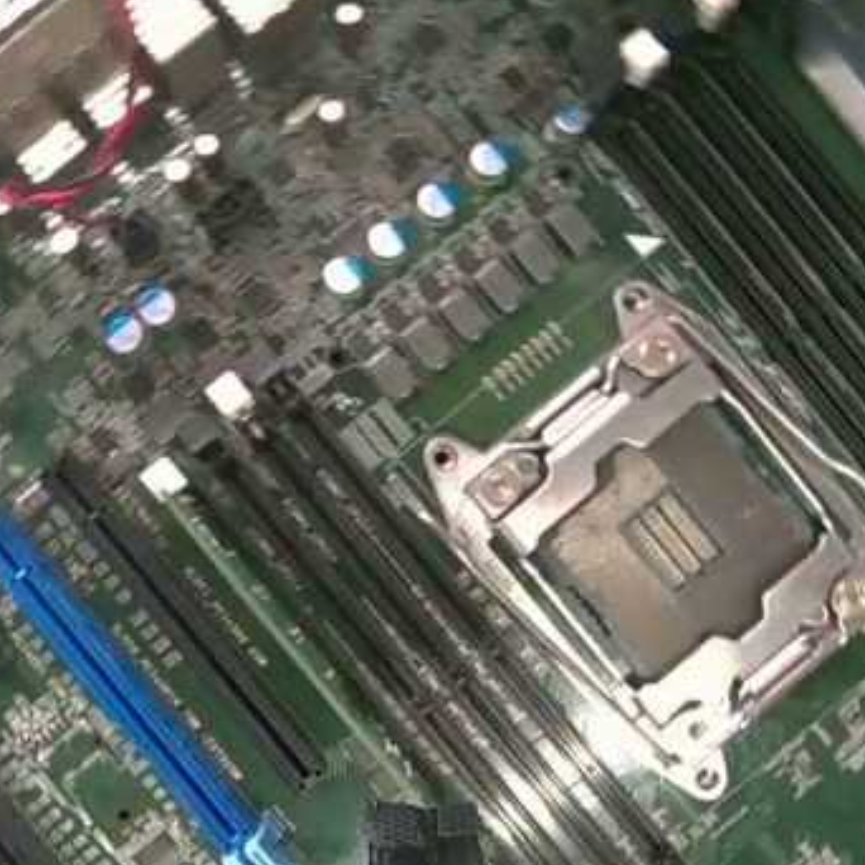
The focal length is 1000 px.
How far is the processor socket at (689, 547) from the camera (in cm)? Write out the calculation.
True span ≈ 8.3 cm
Endpoints: (558, 395), (801, 676)
Apparent span = √((801 − 558)² + (676 − 395)²) = 371 px
Distance = focal length × true span ÷ apparent span = 1000 × 8.3 ÷ 371 = 22.4 cm
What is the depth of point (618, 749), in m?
0.224
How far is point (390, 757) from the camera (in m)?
0.223
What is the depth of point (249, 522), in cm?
22.1
